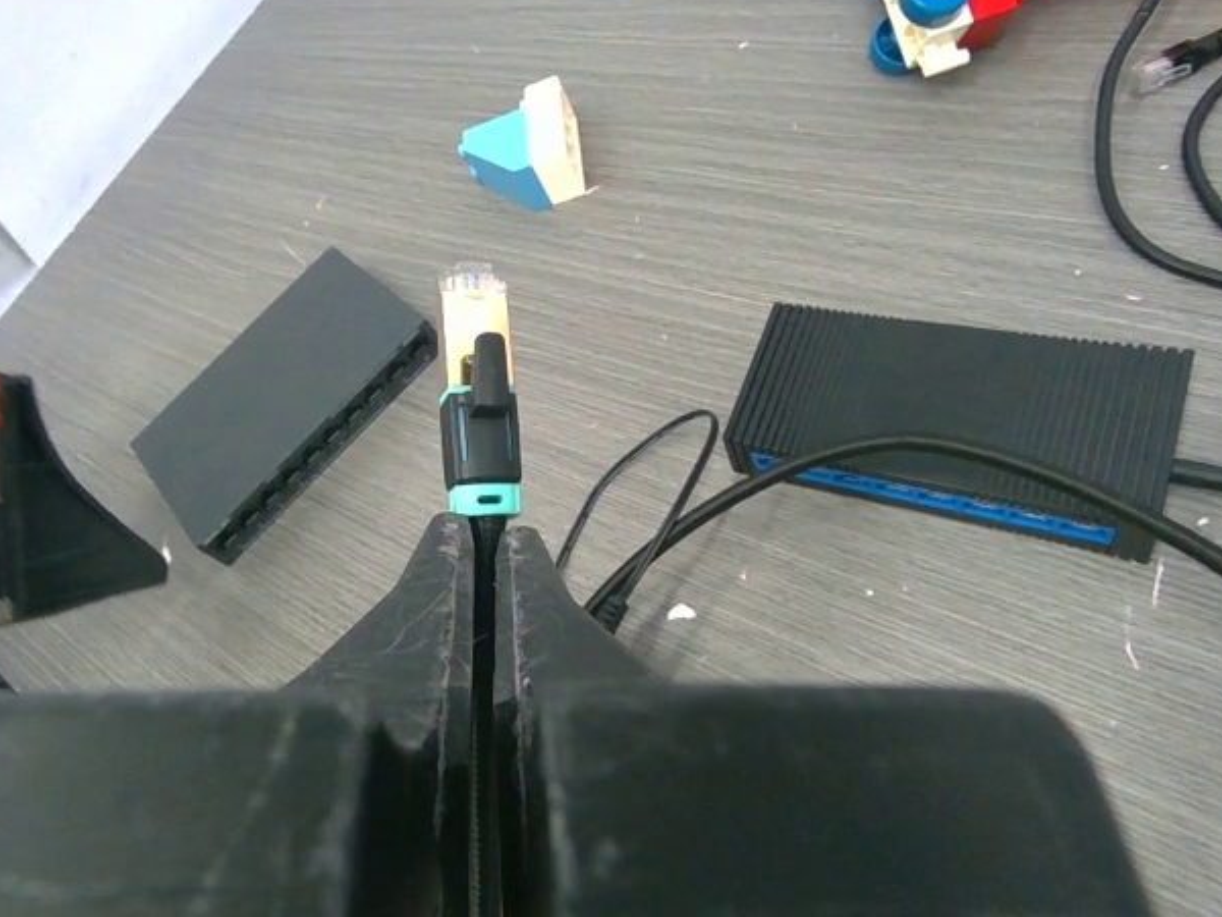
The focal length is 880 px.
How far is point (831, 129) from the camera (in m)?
0.42
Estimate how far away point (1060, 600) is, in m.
0.28
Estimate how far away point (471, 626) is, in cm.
10.0
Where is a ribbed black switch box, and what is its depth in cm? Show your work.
Pixel: (255, 426)
Edges: (173, 510), (392, 291)
Size in the image = sqrt((392 - 173)^2 + (510 - 291)^2) = 310 px
True size ≈ 15.6 cm
Depth = focal length * true size / size in the image = 880 * 15.6 / 310 = 44.3 cm
